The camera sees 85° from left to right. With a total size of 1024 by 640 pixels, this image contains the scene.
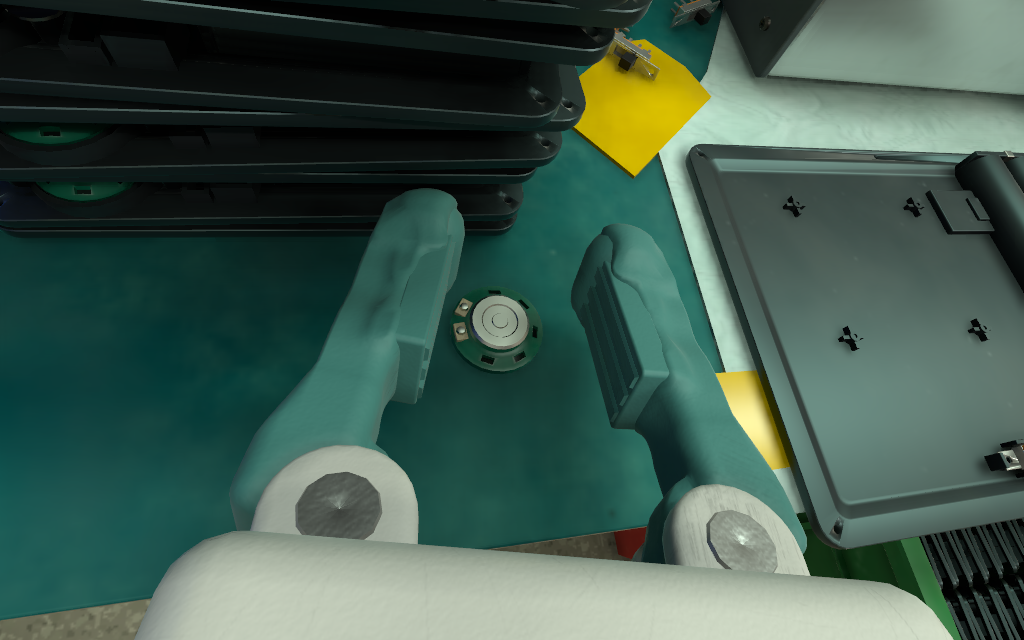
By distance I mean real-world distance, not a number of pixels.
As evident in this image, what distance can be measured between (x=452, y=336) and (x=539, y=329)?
2.2 cm

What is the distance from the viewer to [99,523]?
10.5 centimetres

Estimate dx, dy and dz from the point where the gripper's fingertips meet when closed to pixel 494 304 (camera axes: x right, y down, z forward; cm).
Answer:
(-0.6, 1.1, 1.3)

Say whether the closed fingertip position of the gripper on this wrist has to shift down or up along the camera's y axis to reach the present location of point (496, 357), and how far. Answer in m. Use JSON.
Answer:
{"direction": "down", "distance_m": 0.023}

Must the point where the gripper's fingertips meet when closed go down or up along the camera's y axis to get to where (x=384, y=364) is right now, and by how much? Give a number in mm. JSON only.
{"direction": "down", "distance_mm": 21}

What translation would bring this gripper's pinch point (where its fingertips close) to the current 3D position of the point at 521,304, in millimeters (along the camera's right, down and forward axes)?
(1, 11, 18)

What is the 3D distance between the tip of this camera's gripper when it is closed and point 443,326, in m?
0.029

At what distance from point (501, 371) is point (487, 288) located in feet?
0.073

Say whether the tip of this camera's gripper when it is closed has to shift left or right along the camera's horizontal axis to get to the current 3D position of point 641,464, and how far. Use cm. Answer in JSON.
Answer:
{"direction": "right", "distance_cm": 2.9}

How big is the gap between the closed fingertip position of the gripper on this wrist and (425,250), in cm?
2.7

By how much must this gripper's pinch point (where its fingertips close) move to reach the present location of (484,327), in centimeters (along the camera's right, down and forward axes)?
(-0.8, 1.6, 1.0)

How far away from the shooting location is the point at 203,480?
0.365 ft

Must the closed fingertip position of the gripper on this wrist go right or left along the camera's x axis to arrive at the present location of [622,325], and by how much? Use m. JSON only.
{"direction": "right", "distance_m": 0.018}

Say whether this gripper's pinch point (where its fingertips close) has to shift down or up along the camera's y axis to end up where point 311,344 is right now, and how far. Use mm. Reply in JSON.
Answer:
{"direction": "down", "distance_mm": 20}

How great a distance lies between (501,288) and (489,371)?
0.074 ft

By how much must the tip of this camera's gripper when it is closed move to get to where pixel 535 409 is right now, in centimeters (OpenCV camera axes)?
(0.4, 3.6, 1.0)

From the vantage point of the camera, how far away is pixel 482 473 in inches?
4.85

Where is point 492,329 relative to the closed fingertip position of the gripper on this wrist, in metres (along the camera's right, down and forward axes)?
(-0.006, 0.017, 0.011)

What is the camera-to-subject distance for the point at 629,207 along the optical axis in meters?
0.166

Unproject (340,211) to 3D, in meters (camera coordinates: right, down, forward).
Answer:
(-0.041, -0.026, 0.133)
